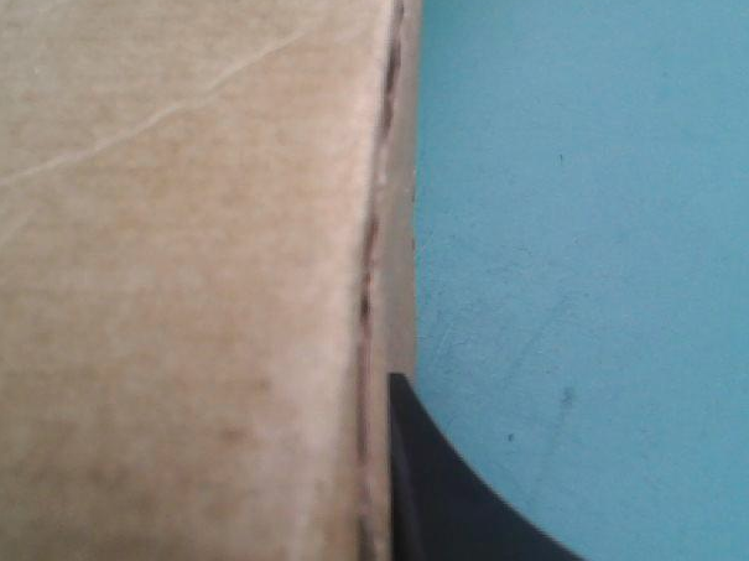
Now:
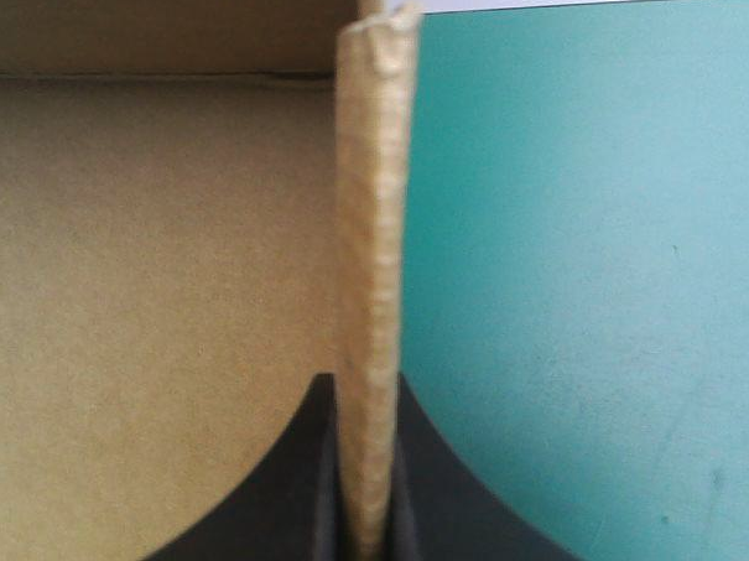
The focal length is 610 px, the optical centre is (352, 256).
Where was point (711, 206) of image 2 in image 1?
[607, 118]
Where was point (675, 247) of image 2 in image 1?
[566, 156]
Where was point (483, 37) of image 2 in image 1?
out of view
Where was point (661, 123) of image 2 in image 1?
[570, 22]
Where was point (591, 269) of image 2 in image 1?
[476, 168]
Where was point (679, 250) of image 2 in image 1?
[569, 160]
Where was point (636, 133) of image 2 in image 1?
[544, 28]
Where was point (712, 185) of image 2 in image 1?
[611, 96]
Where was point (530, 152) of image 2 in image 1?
[428, 30]
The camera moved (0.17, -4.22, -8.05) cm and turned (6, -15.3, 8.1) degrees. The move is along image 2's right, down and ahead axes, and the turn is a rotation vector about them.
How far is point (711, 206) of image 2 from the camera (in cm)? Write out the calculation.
In image 1: (607, 118)
Lens distortion: small
Without the rotation = (607, 118) rotated by (-6, 15.3, -8.1) degrees = (796, 116)
Disparity in y = 116 - 206 = -90 px
Pixels from centre = 116 - 256 = -140 px
Depth = (focal length · move down - pixels from centre · move ahead) / disparity = (610 · (-4.22) - (-140) · (-8.05)) / (-90) = (-2574.2 - 1127) / (-90) = -3701.2 / (-90) = 41.1 cm
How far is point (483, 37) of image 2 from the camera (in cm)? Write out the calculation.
In image 1: out of view, so can't triangulate
Estimated depth ≈ 55.5 cm
